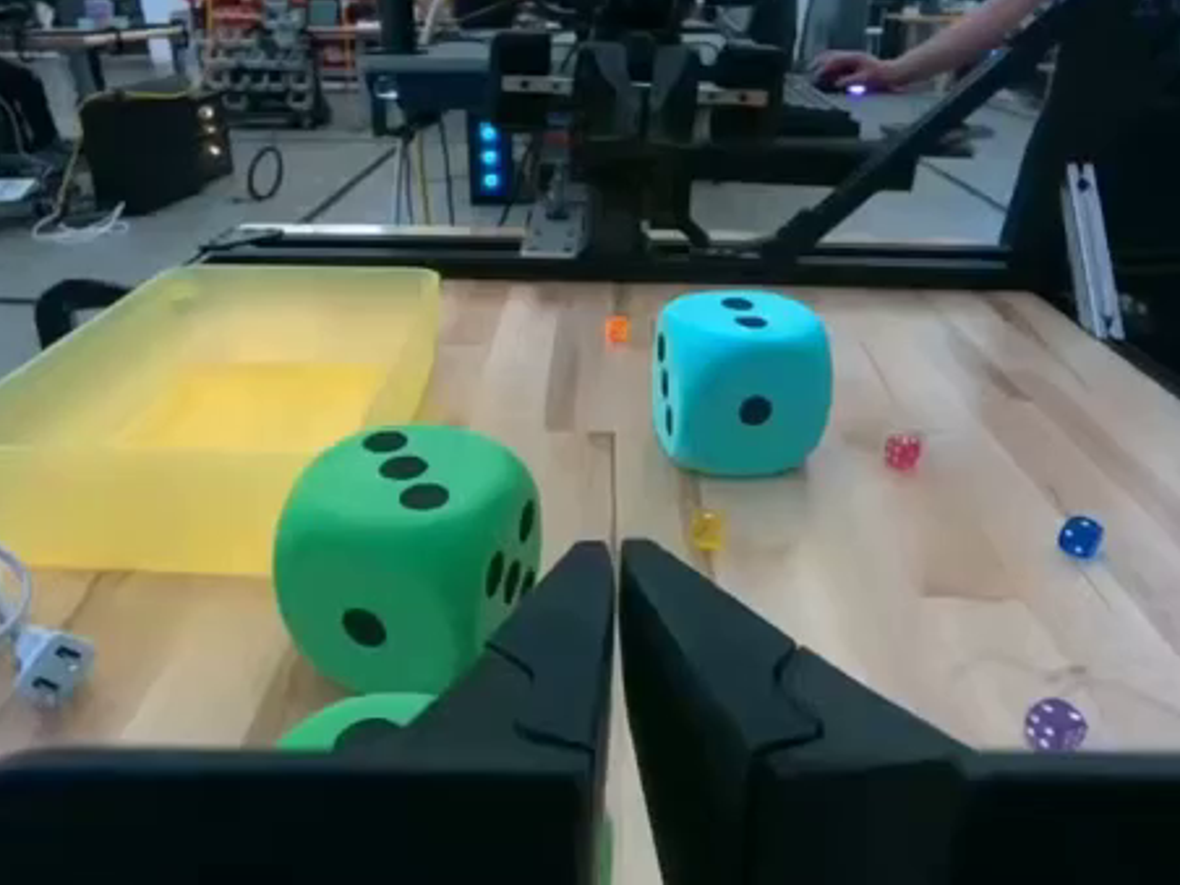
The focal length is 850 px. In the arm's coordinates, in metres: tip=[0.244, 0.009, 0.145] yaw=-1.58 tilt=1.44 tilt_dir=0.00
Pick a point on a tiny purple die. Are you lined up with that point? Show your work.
Tiny purple die: pixel (1058, 727)
Going straight down, the gripper lands: below the image
Error right in the image ≈ 0.168 m
Error up in the image ≈ 0.123 m
Image right, in the arm's axes = (cos(yaw), sin(yaw)) = (cos(-1.58), sin(-1.58)) = (-0.009, -1.000)
Image up, in the arm's axes = (-sin(yaw), cos(yaw)) = (1.000, -0.009)
Move = error right · image right + error up · image up = 0.168 · (-0.009, -1.000) + 0.123 · (1.000, -0.009) = (0.121, -0.169) m
Target = tip + move = (0.244, 0.009) + (0.121, -0.169) = (0.365, -0.160) m
Length of the move = √(0.121² + (-0.169)²) = 0.208 m
Lined up (within 0.02 m)? 0.208 ≥ 0.02, so no
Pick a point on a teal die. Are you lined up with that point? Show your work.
Teal die: pixel (745, 364)
Going straight down, the gripper lands: below the image
Error right in the image ≈ 0.086 m
Error up in the image ≈ 0.292 m
Image right, in the arm's axes = (cos(yaw), sin(yaw)) = (cos(-1.58), sin(-1.58)) = (-0.009, -1.000)
Image up, in the arm's axes = (-sin(yaw), cos(yaw)) = (1.000, -0.009)
Move = error right · image right + error up · image up = 0.086 · (-0.009, -1.000) + 0.292 · (1.000, -0.009) = (0.291, -0.089) m
Target = tip + move = (0.244, 0.009) + (0.291, -0.089) = (0.535, -0.080) m
Length of the move = √(0.291² + (-0.089)²) = 0.304 m
Lined up (within 0.02 m)? 0.304 ≥ 0.02, so no
